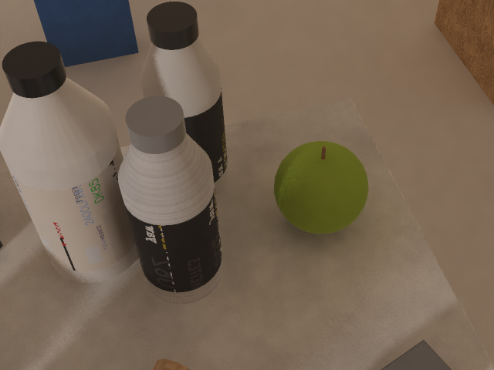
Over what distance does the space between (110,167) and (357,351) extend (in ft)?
0.615

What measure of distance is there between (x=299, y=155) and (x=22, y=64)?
0.186 m

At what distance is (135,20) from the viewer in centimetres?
194.8

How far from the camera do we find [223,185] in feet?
1.669

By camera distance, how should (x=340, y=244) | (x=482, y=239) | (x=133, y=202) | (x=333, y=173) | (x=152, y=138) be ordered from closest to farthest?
(x=152, y=138), (x=133, y=202), (x=333, y=173), (x=340, y=244), (x=482, y=239)

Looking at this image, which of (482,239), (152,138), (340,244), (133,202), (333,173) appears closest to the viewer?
(152,138)

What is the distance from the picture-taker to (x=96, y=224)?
1.370ft

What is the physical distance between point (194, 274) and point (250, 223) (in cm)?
7.7

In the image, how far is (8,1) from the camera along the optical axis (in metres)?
2.028

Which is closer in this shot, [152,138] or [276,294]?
[152,138]

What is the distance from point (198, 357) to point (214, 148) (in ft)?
0.458

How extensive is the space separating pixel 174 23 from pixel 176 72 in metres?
0.030

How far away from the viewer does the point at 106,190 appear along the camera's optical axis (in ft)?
1.330

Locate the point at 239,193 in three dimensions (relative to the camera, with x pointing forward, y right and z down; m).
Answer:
(0.507, -0.005, 0.006)

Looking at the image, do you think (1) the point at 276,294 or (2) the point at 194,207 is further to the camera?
(1) the point at 276,294

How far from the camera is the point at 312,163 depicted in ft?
1.463

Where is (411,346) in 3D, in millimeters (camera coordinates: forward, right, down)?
(425, 101, 100)

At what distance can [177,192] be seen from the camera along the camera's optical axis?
1.209ft

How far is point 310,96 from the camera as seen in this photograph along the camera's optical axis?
1.724 m

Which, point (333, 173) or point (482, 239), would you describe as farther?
point (482, 239)

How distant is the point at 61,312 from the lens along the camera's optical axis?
0.448 m

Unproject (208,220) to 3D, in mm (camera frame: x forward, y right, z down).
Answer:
(400, -23, 21)

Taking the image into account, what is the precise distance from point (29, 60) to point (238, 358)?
21.4 centimetres
